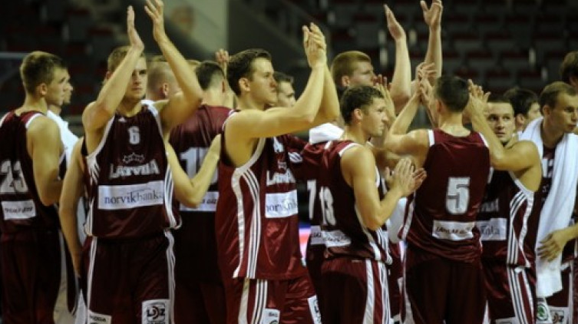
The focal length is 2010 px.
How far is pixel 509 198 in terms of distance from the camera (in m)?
13.8

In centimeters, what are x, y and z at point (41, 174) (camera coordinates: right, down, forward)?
(-169, 9, 1371)

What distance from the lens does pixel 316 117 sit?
12.3 m

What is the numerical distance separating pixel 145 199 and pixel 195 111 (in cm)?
147

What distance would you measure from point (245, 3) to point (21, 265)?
23.4 m

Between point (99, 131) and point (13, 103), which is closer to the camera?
point (99, 131)

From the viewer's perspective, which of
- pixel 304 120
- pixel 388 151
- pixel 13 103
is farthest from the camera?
pixel 13 103

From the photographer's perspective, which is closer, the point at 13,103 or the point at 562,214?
the point at 562,214

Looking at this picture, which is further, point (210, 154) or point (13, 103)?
point (13, 103)

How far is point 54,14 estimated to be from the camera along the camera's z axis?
124ft

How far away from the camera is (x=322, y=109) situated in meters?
12.1

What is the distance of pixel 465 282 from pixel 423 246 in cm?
36

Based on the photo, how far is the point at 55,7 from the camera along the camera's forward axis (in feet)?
125

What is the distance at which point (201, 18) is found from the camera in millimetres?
33742

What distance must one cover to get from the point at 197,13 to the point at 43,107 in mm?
19381

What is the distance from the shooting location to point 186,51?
33294 mm

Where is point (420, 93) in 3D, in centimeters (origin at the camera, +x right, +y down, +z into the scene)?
(89, -47, 1370)

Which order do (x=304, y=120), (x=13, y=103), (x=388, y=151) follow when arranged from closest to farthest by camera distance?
(x=304, y=120)
(x=388, y=151)
(x=13, y=103)

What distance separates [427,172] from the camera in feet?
42.4

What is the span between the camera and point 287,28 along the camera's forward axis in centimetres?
3677

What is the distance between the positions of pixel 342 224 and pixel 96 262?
156cm

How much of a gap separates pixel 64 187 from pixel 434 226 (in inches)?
94.3

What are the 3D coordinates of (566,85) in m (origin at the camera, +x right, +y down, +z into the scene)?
(2.08, -0.57, 15.04)
